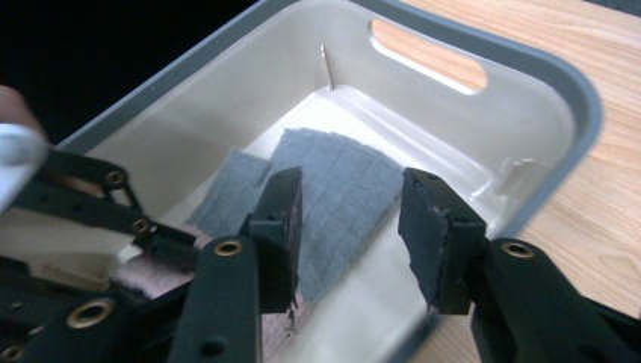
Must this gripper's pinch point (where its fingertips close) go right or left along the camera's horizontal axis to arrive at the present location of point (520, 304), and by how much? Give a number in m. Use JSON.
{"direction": "right", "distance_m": 0.025}

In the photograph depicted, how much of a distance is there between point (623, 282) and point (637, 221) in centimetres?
3.8

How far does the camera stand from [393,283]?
0.190 meters

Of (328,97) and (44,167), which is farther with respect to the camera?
(328,97)

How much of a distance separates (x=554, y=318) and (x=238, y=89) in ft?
0.719

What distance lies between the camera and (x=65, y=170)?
0.410ft

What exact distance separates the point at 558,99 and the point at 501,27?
0.173m

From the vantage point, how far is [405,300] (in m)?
0.184

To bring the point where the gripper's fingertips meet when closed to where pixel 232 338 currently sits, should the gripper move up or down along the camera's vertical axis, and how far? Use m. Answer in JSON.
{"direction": "down", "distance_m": 0.017}

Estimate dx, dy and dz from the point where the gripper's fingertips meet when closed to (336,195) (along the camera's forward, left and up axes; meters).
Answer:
(0.090, -0.001, -0.002)

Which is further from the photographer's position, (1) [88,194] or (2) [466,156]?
(2) [466,156]

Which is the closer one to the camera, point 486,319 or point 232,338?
point 232,338

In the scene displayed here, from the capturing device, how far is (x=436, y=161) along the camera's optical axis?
225 mm

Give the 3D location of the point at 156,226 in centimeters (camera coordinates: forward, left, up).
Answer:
(14.4, 7.2, -2.0)

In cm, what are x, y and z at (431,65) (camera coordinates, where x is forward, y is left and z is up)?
(27.1, -9.2, 9.6)

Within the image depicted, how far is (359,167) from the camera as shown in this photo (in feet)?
0.678

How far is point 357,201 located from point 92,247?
180 mm

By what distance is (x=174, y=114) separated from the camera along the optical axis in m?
0.208

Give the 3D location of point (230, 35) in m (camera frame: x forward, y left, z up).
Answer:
(0.206, 0.056, 0.092)

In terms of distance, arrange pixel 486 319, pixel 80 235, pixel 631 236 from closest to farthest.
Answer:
pixel 486 319 → pixel 631 236 → pixel 80 235

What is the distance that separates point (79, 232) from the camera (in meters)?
0.207

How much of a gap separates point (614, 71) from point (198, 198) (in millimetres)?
316

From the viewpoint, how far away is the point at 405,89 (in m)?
0.224

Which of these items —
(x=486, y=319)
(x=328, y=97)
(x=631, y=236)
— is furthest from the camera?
(x=328, y=97)

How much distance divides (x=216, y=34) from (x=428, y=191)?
6.89 inches

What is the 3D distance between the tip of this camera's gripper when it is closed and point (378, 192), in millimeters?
89

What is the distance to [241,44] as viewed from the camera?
0.214 meters
